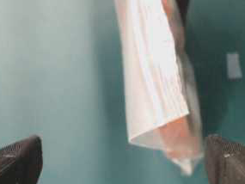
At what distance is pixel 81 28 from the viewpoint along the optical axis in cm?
42.2

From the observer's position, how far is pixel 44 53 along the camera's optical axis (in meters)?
0.421

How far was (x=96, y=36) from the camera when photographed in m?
0.418

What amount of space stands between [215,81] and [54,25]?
12.9 centimetres

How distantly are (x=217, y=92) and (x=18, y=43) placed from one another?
0.155 m

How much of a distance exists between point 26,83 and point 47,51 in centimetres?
2.9

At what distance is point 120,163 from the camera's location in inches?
15.24

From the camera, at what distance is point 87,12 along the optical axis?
0.425 metres

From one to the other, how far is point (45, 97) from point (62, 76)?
0.020 meters

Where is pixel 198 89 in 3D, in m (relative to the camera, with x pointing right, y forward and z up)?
(0.054, 0.393, 0.001)

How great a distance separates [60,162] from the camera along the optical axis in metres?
0.394

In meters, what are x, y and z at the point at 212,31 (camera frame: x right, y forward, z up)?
(0.065, 0.404, 0.043)

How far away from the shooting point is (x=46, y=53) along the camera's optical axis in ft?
1.381

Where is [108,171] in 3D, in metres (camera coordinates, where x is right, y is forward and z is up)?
(-0.010, 0.387, -0.055)

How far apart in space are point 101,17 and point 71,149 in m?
0.101

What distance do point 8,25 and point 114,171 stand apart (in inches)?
5.61

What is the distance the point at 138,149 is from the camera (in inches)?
15.23

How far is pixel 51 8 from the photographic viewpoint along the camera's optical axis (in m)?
0.431
